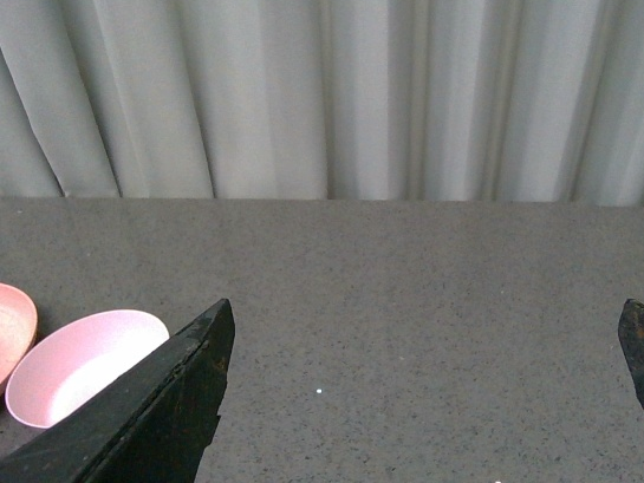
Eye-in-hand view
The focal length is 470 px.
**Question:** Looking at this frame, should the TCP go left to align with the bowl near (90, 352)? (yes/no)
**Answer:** Yes

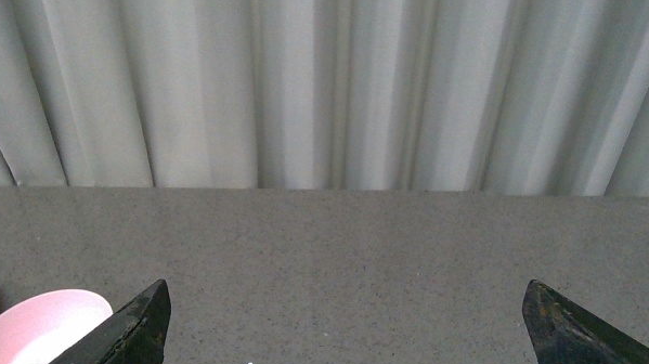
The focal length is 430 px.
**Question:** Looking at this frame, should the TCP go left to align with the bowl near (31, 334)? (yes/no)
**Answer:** Yes

